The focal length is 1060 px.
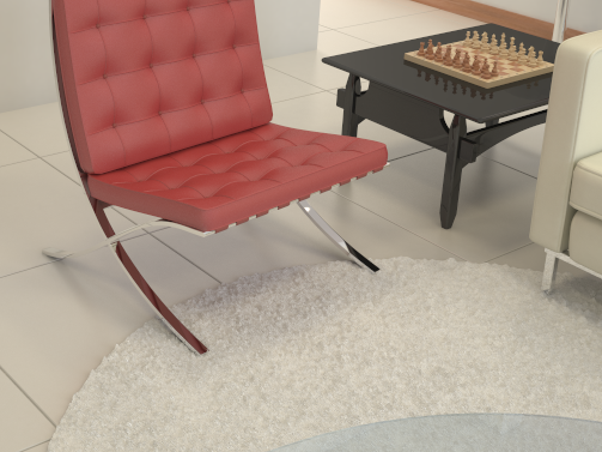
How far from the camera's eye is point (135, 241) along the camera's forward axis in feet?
10.6

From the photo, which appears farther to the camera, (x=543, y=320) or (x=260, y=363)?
(x=543, y=320)

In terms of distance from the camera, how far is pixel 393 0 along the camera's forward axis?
6.12m

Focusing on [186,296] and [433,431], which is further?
[186,296]

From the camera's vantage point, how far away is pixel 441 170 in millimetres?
3883

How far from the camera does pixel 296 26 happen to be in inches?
196

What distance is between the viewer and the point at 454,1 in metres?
5.91

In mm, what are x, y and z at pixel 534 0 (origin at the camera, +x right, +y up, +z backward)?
(1214, 1169, -5530)

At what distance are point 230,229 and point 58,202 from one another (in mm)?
580

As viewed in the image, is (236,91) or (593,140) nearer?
(593,140)

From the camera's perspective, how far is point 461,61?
361cm

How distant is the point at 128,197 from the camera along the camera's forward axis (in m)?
2.73

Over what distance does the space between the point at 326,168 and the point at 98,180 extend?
1.99 ft

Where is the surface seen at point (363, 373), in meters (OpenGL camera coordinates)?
(0.15, -0.35, -2.69)

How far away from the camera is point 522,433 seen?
6.10 ft

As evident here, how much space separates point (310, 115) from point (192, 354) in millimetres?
1819

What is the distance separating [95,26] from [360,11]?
3258mm

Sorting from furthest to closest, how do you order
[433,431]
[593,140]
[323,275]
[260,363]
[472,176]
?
1. [472,176]
2. [323,275]
3. [593,140]
4. [260,363]
5. [433,431]

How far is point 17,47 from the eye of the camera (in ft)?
13.2

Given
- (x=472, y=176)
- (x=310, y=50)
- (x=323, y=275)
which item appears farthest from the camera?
(x=310, y=50)

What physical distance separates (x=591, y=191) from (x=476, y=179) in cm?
101

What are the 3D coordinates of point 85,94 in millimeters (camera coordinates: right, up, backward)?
(-575, 348, -2785)

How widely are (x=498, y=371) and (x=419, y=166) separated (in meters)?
1.30
